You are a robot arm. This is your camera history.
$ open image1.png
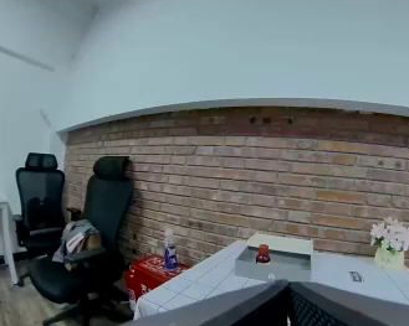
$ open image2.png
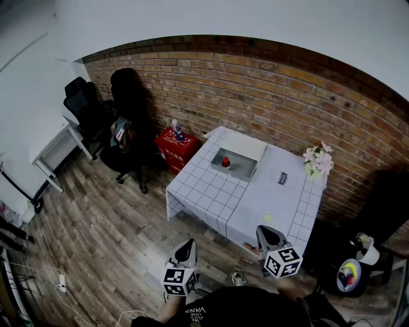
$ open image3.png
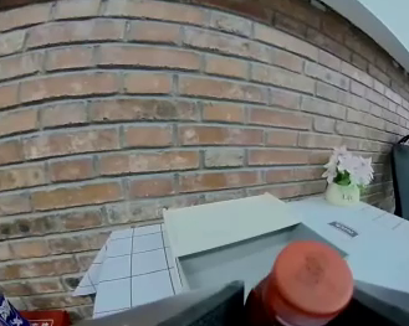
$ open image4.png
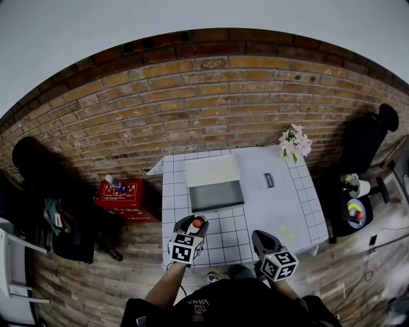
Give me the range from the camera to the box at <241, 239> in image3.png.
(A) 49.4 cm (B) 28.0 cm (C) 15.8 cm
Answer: (B)
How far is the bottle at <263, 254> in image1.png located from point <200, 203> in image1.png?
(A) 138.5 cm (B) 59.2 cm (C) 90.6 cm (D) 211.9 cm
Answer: (B)
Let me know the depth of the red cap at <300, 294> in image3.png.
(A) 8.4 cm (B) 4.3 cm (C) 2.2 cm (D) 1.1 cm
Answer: (B)
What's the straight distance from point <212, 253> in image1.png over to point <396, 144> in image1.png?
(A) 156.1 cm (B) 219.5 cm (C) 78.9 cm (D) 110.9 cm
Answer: (D)
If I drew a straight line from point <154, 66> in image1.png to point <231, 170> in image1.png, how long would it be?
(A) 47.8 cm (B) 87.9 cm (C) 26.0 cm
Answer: (B)
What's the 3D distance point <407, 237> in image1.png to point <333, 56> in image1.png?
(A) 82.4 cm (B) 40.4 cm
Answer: (A)
